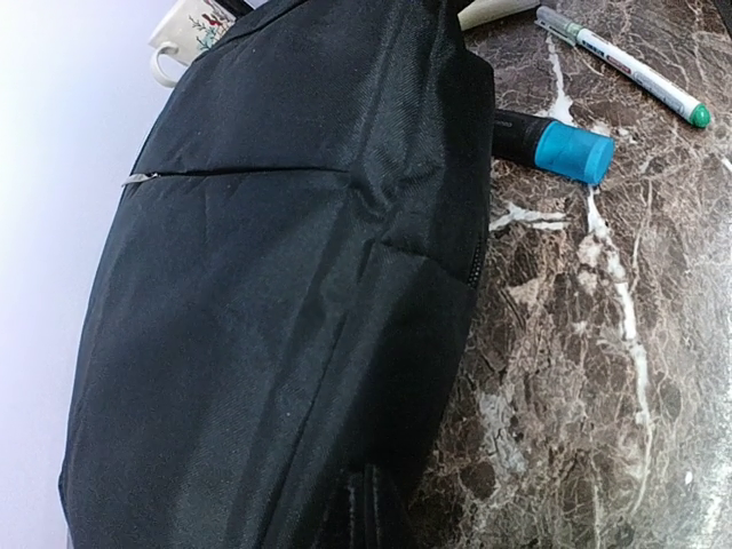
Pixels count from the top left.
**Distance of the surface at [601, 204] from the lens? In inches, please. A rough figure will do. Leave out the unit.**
6

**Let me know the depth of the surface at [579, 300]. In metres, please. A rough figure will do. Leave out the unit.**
0.15

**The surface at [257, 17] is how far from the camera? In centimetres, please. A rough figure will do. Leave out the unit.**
21

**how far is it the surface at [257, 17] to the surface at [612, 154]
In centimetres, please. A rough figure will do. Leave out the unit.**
23

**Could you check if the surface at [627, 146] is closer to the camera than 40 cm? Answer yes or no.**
yes

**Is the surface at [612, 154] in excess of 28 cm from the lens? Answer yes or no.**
no

